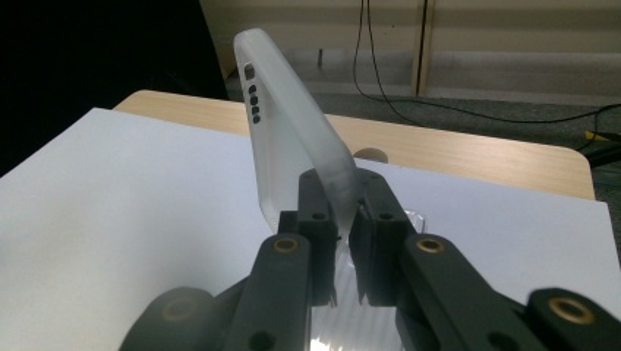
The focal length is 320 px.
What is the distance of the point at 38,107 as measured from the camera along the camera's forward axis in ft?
2.704

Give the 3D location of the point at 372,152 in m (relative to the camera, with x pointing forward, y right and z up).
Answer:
(0.442, 0.087, 0.031)

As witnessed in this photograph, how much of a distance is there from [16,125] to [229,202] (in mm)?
769

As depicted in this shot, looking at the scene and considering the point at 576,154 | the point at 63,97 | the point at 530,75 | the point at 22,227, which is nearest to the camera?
the point at 576,154

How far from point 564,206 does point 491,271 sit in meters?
0.111

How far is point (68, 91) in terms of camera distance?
0.879 m

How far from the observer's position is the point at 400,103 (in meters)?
1.608

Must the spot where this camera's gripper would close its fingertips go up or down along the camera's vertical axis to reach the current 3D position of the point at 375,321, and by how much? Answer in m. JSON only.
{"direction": "down", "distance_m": 0.119}

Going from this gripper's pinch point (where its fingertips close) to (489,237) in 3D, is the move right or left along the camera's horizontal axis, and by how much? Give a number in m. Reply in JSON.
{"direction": "right", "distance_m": 0.166}

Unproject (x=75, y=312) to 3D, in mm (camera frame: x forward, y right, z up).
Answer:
(324, -241, -141)

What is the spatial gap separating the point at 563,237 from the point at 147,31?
47.64 inches

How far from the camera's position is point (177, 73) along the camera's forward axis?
3.996 ft

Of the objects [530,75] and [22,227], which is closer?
[22,227]

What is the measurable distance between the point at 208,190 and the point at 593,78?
5.881 feet

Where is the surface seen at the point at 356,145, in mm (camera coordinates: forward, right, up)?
(460, 67, 43)

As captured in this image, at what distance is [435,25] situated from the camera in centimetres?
128.1

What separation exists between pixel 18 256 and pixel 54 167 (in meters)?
0.165

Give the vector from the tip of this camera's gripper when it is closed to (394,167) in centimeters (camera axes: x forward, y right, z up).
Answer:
(27.7, 9.5, 1.6)

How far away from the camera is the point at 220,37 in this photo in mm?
1643

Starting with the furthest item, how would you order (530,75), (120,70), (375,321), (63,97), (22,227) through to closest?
(530,75) > (120,70) > (63,97) > (22,227) > (375,321)

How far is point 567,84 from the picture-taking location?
4.758 ft

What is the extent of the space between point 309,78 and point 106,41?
1150 millimetres

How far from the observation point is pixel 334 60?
1973 mm

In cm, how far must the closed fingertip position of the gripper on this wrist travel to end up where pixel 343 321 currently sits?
20.5

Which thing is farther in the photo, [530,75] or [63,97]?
[530,75]

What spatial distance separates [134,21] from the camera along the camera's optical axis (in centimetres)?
100.2

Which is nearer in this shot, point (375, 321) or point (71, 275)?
point (375, 321)
